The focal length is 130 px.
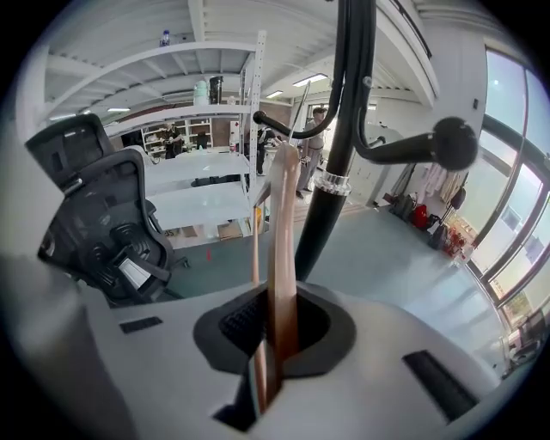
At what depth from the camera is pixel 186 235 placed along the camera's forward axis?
1368 mm

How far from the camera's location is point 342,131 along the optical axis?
13.1cm

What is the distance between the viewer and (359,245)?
145.2 cm

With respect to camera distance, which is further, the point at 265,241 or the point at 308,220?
the point at 265,241

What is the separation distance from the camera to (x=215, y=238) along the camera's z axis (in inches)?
54.09

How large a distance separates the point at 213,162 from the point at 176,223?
618 mm

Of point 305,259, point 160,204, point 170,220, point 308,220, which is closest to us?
point 308,220

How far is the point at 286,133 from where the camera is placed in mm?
170

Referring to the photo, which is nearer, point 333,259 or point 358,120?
point 358,120

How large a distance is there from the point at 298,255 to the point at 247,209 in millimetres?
981

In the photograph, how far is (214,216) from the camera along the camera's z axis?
1076mm

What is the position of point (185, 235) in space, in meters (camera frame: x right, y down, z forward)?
(-1.095, 0.205, 1.371)

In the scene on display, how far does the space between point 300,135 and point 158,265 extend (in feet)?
2.749

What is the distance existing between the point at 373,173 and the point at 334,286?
9.374 feet

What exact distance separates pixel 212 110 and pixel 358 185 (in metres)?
3.456

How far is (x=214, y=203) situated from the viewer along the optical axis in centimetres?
120.9

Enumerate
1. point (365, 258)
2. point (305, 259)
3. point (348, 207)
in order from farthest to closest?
1. point (348, 207)
2. point (365, 258)
3. point (305, 259)

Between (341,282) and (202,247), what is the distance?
1401mm

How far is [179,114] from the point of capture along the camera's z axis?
51.4 cm

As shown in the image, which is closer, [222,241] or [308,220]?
[308,220]

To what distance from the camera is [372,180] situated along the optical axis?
2.600 meters

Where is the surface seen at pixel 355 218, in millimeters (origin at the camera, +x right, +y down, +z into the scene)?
(1293, 11, 1927)

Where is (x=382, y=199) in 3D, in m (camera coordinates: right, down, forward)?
(2.712, -0.464, 2.739)
